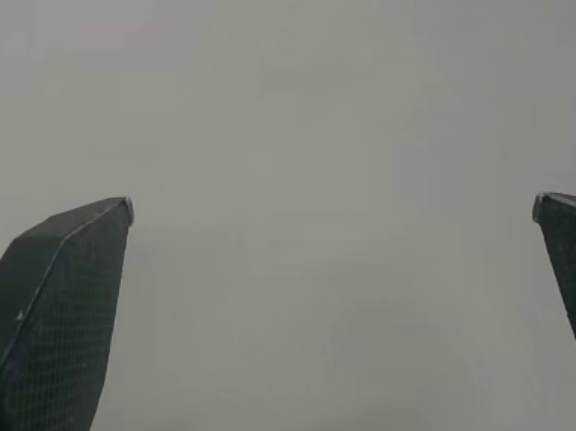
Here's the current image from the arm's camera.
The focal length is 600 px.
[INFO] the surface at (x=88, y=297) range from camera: 78 mm.
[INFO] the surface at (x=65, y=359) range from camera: 70 mm.
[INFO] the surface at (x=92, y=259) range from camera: 81 mm.
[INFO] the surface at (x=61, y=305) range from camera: 69 mm.
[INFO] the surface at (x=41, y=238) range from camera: 72 mm.
